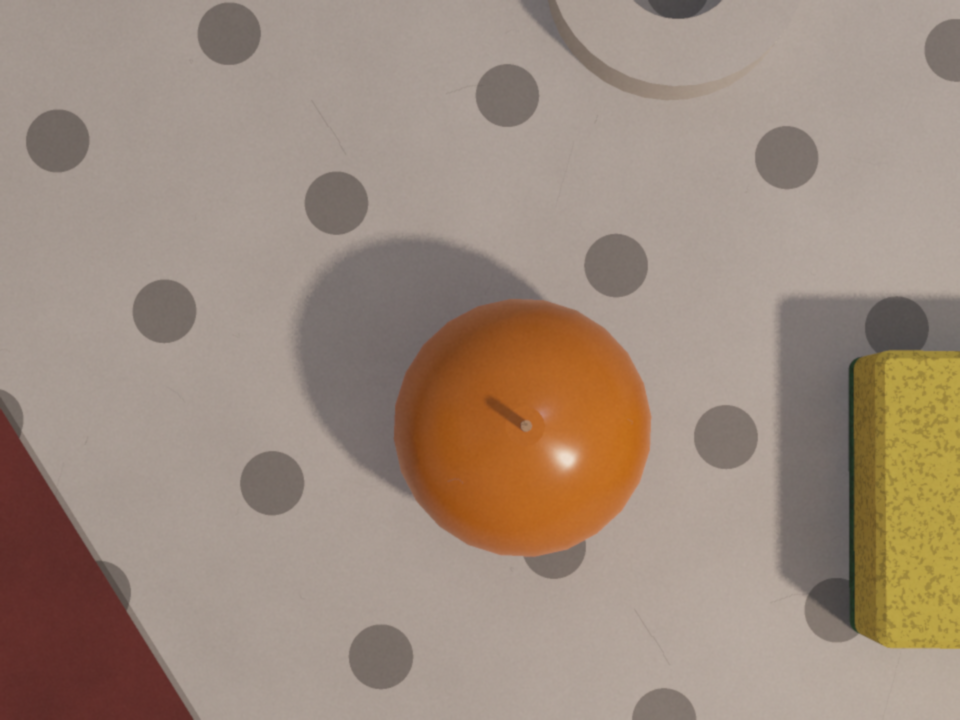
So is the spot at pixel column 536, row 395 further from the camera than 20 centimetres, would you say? Yes.
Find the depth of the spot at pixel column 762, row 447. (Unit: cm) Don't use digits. Forty-six centimetres.
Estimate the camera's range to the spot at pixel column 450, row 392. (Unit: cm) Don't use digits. Forty-one centimetres.
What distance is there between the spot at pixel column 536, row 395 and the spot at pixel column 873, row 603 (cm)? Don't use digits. Ten centimetres.
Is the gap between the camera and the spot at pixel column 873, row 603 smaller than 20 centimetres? No.
